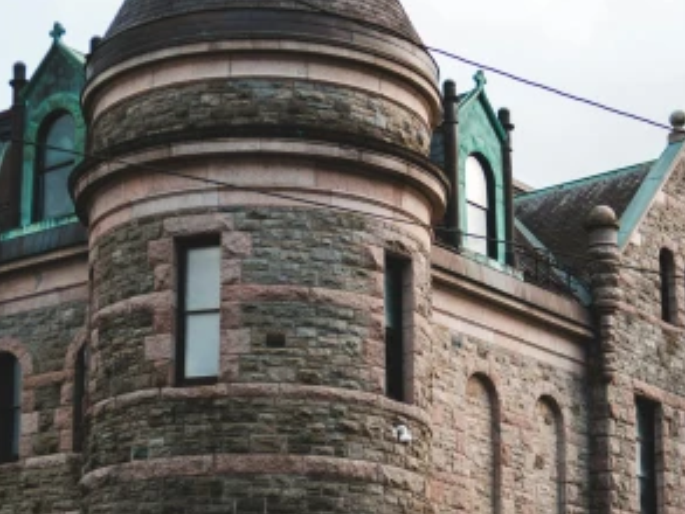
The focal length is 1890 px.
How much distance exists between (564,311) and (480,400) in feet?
9.08

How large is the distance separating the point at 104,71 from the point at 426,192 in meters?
4.73

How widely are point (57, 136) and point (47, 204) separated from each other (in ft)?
3.63

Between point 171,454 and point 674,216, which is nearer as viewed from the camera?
point 171,454

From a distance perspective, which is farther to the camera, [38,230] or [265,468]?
[38,230]

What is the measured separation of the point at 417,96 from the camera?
26.3 meters

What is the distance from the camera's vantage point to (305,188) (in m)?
24.8

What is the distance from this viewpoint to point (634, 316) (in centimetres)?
3287

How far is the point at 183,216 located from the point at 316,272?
1.89 m

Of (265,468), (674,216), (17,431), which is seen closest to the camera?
(265,468)

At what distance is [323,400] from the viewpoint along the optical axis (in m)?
24.1

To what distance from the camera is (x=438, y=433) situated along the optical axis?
27.6 m

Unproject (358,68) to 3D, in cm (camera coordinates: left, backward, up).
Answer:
(-21, -2527, 250)

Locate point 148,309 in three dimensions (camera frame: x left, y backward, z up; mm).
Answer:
(2536, -24615, -686)

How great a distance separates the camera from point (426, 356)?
25858 mm

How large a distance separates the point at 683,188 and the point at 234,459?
48.9ft

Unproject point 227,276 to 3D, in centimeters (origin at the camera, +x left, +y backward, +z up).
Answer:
(148, -2437, -26)

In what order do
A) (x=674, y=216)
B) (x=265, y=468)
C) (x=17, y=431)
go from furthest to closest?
1. (x=674, y=216)
2. (x=17, y=431)
3. (x=265, y=468)

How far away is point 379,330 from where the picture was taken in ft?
81.8

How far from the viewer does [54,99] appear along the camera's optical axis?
29581 millimetres

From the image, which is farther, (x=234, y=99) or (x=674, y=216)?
(x=674, y=216)

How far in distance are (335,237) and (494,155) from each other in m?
7.40

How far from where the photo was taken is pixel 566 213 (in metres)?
35.8
